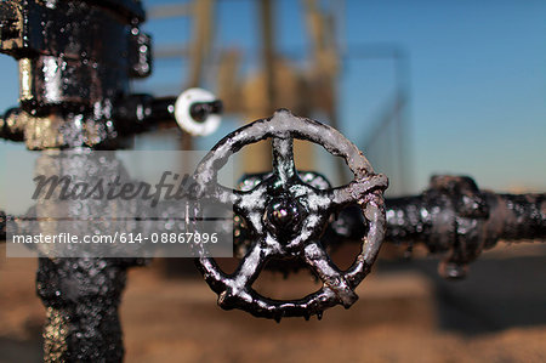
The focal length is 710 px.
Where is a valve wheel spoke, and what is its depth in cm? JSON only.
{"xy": [329, 273], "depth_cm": 68.8}
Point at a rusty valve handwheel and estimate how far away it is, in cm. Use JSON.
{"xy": [293, 216], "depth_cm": 67.4}
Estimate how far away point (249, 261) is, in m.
0.696
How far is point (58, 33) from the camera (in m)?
0.757
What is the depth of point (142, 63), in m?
0.854
